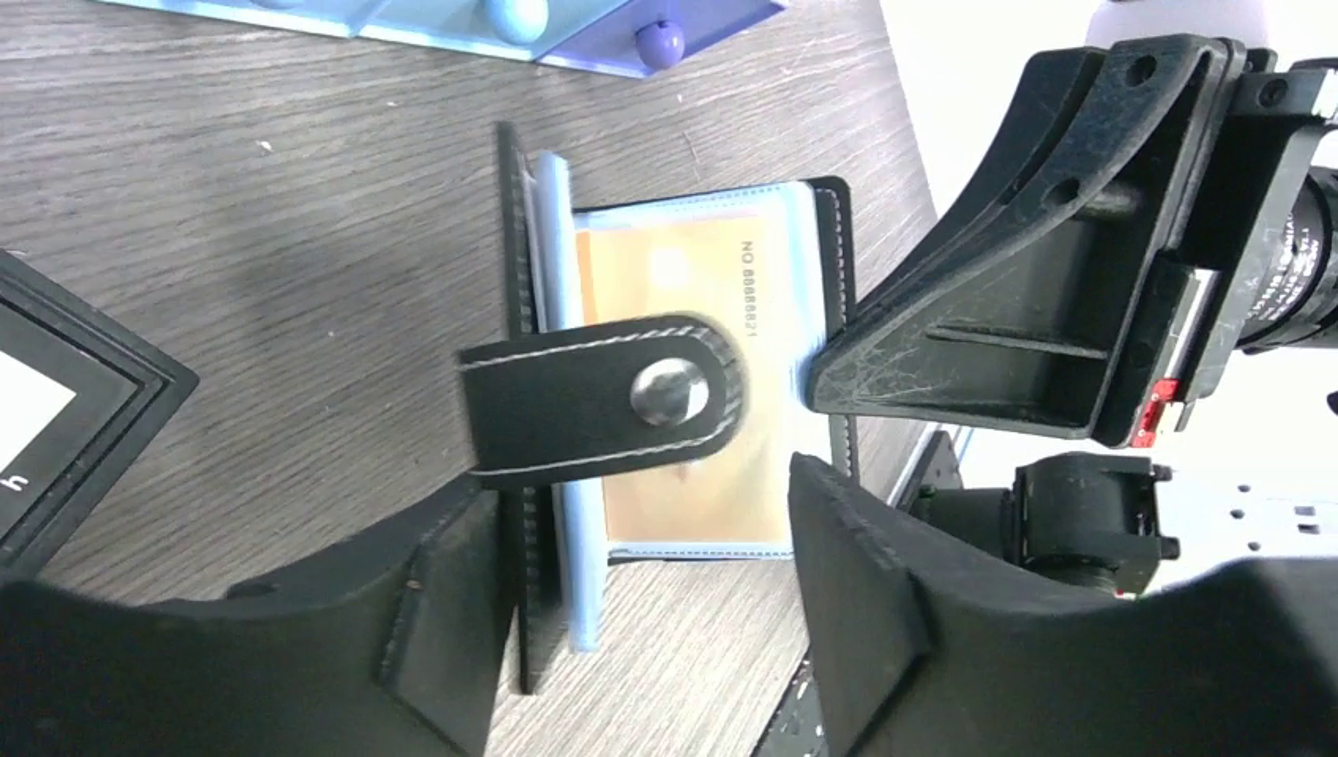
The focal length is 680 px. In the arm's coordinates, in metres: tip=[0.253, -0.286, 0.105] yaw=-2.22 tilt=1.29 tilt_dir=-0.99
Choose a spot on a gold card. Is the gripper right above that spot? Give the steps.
Gold card: pixel (690, 267)
Spot straight below the gripper: (425, 492)
Offset right in the picture ≈ 0.016 m
Offset up in the picture ≈ 0.052 m
Picture right, in the arm's axes = (cos(yaw), sin(yaw)) = (cos(-2.22), sin(-2.22)) = (-0.605, -0.797)
Picture up, in the arm's axes = (-sin(yaw), cos(yaw)) = (0.797, -0.605)
Move = offset right × picture right + offset up × picture up = 0.016 × (-0.605, -0.797) + 0.052 × (0.797, -0.605) = (0.032, -0.044) m
Goal = tip + move = (0.253, -0.286) + (0.032, -0.044) = (0.285, -0.330) m
Distance to move = √(0.032² + (-0.044)²) = 0.054 m
Lined up (within 0.02 m)? 0.054 ≥ 0.02, so no
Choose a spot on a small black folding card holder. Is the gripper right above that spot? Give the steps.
Small black folding card holder: pixel (559, 432)
Spot straight below the gripper: (425, 492)
Offset right in the picture ≈ -0.041 m (as if seen from straight overhead; perspective puts the point's pixel right of the landing spot)
Offset up in the picture ≈ -0.001 m
Picture right, in the arm's axes = (cos(yaw), sin(yaw)) = (cos(-2.22), sin(-2.22)) = (-0.605, -0.797)
Picture up, in the arm's axes = (-sin(yaw), cos(yaw)) = (0.797, -0.605)
Move = offset right × picture right + offset up × picture up = -0.041 × (-0.605, -0.797) + (-0.001) × (0.797, -0.605) = (0.024, 0.033) m
Goal = tip + move = (0.253, -0.286) + (0.024, 0.033) = (0.277, -0.253) m
Distance to move = √(0.024² + 0.033²) = 0.041 m
Lined up (within 0.02 m)? 0.041 ≥ 0.02, so no
